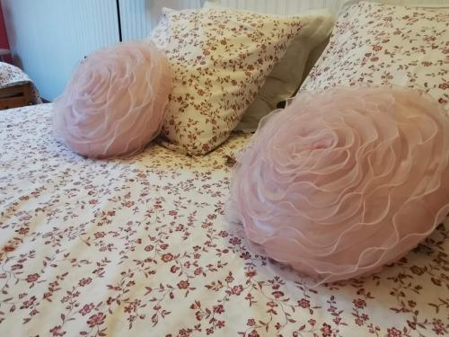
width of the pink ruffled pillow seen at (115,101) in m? 0.40 m.
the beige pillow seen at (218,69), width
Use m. 0.52 m.
